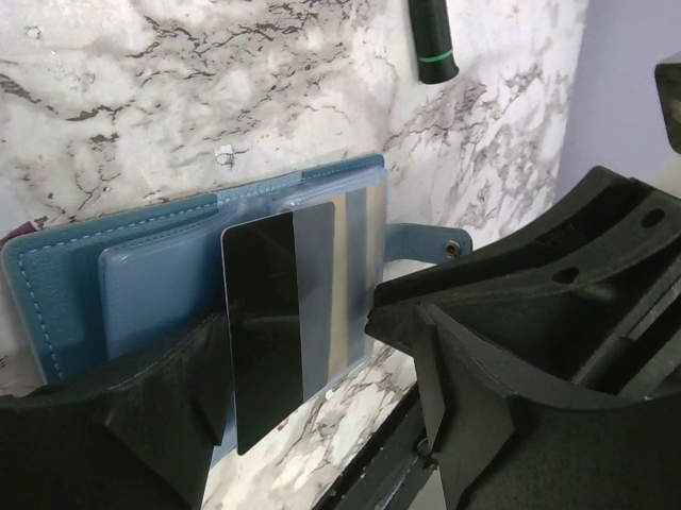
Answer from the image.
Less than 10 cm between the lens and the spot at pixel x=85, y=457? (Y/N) Y
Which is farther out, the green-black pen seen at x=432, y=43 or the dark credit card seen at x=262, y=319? the green-black pen
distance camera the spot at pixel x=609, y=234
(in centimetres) 15.2 cm
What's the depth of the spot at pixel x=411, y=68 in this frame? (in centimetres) 21.4 cm
